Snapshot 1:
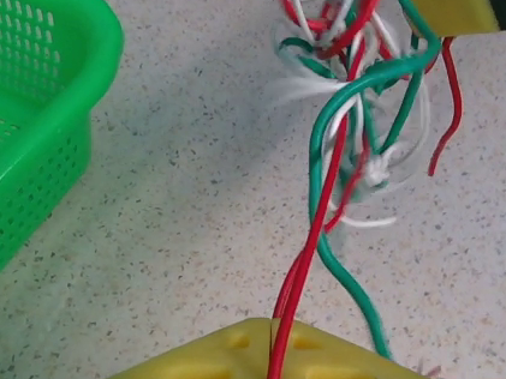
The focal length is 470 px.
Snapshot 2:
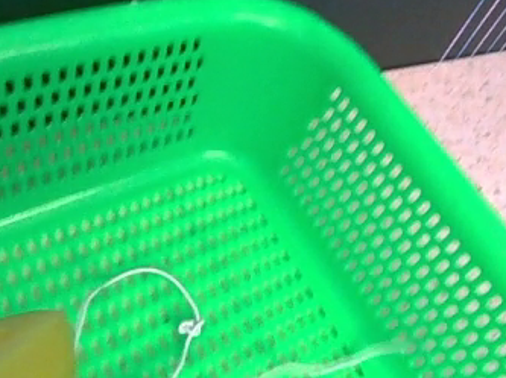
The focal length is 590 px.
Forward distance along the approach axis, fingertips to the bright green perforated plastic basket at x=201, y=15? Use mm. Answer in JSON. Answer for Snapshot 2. {"answer_mm": 206}
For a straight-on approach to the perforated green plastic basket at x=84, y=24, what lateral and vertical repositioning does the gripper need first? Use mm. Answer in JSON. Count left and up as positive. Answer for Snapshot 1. {"left_mm": 98, "up_mm": 32}
